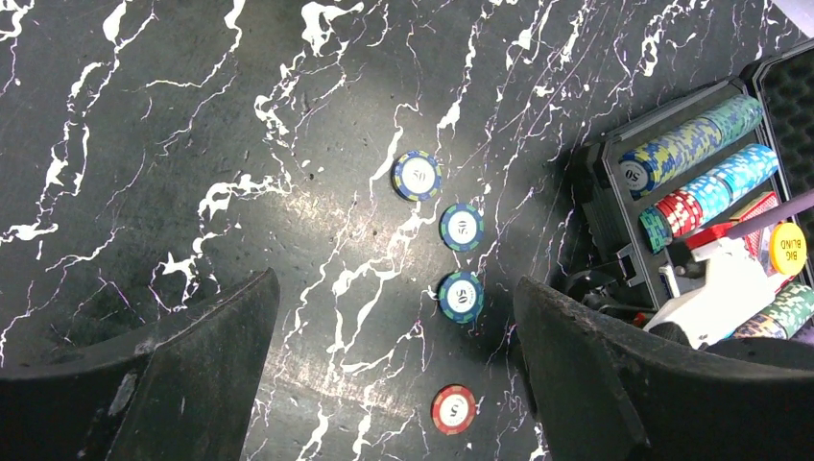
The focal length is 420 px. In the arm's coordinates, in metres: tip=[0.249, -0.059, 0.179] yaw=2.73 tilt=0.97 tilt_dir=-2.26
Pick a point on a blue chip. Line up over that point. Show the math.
Blue chip: at (462, 288)
Spot straight below the gripper: (311, 267)
Error right in the picture ≈ 0.122 m
Error up in the picture ≈ -0.019 m
Picture right, in the arm's axes = (cos(yaw), sin(yaw)) = (cos(2.73), sin(2.73)) = (-0.916, 0.400)
Picture up, in the arm's axes = (-sin(yaw), cos(yaw)) = (-0.400, -0.916)
Move = error right × picture right + error up × picture up = 0.122 × (-0.916, 0.400) + (-0.019) × (-0.400, -0.916) = (-0.104, 0.066) m
New position = tip + move = (0.249, -0.059) + (-0.104, 0.066) = (0.145, 0.007) m
Length of the move = √((-0.104)² + 0.066²) = 0.123 m
Lined up before the move (within 0.02 m)? 0.123 ≥ 0.02, so no
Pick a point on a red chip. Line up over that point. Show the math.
Red chip: at (453, 402)
Spot straight below the gripper: (311, 267)
Error right in the picture ≈ 0.117 m
Error up in the picture ≈ -0.114 m
Picture right, in the arm's axes = (cos(yaw), sin(yaw)) = (cos(2.73), sin(2.73)) = (-0.916, 0.400)
Picture up, in the arm's axes = (-sin(yaw), cos(yaw)) = (-0.400, -0.916)
Move = error right × picture right + error up × picture up = 0.117 × (-0.916, 0.400) + (-0.114) × (-0.400, -0.916) = (-0.062, 0.151) m
New position = tip + move = (0.249, -0.059) + (-0.062, 0.151) = (0.187, 0.092) m
Length of the move = √((-0.062)² + 0.151²) = 0.163 m
Lined up before the move (within 0.02 m)? 0.163 ≥ 0.02, so no
